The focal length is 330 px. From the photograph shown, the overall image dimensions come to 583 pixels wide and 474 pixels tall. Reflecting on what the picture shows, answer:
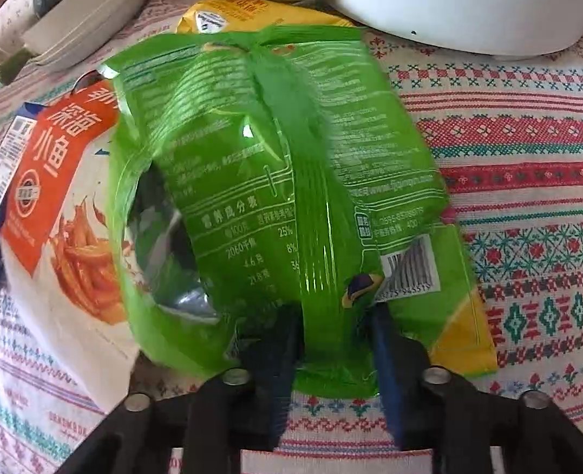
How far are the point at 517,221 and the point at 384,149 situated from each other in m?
0.073

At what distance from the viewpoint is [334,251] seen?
0.094 meters

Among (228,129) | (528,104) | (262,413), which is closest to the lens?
(262,413)

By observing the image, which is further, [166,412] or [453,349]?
[453,349]

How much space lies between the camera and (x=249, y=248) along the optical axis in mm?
94

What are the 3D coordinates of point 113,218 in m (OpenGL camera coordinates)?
(-0.054, 0.005, -0.091)

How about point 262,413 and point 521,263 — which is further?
point 521,263

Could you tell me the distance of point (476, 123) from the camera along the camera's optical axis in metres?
0.141

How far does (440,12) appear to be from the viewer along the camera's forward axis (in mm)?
124

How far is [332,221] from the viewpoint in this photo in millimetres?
93

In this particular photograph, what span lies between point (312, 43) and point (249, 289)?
11.1cm

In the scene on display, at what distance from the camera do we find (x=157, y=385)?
0.471 feet

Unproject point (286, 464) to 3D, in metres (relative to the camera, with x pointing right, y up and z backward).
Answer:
(-0.005, -0.097, -0.119)

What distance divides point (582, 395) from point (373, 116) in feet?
0.494

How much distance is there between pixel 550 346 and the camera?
0.103 m

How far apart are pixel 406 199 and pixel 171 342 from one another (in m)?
0.088

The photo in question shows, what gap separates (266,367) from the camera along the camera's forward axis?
8.3 centimetres
